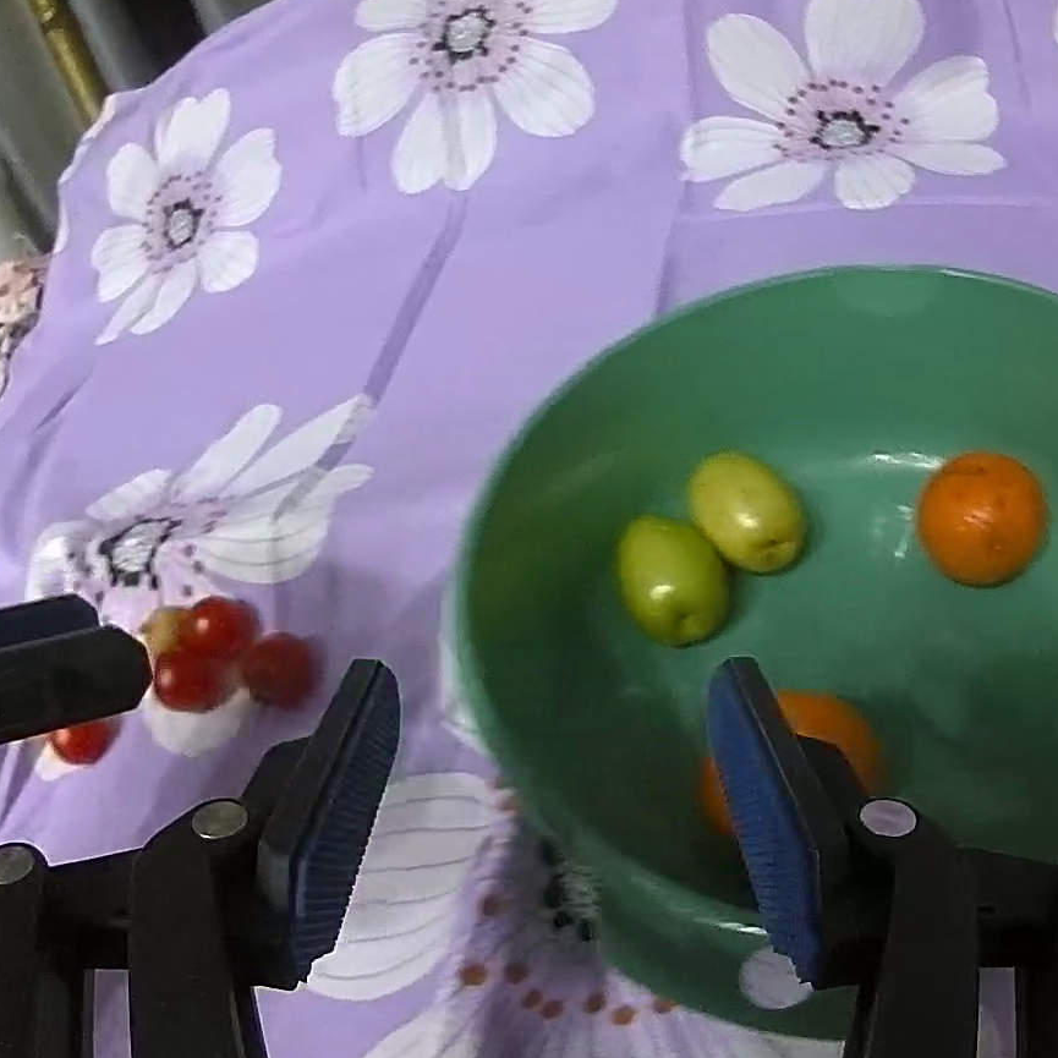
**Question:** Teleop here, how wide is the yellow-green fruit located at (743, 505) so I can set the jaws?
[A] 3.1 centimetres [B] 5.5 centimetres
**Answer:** A

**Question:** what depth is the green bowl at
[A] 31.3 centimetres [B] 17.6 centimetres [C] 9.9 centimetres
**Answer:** B

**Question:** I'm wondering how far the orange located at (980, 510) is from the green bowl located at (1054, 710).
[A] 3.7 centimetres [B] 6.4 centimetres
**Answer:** B

